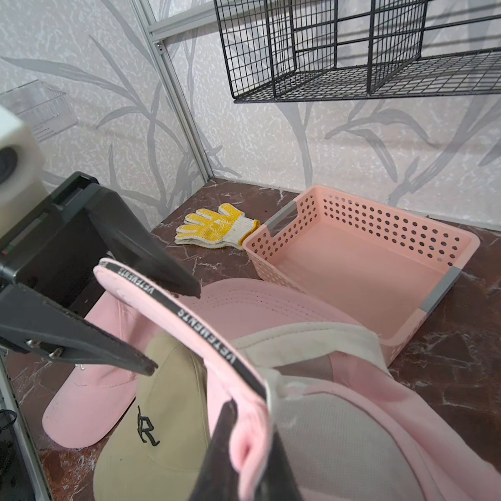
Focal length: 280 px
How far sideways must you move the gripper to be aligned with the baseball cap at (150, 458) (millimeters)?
left 124
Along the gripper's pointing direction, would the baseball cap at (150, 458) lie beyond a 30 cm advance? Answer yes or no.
No
